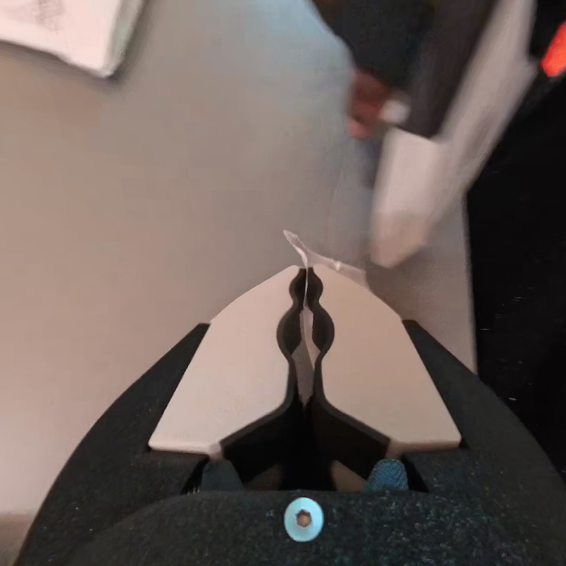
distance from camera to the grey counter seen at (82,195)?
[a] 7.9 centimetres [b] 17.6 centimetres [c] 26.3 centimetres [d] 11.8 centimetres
b
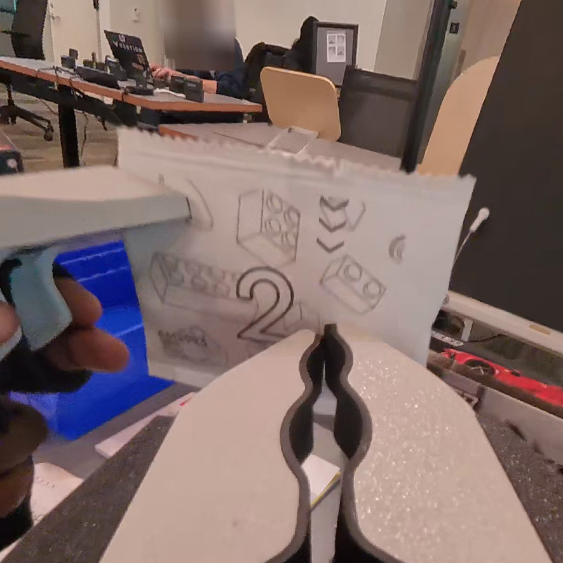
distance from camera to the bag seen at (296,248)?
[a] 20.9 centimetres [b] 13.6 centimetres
b
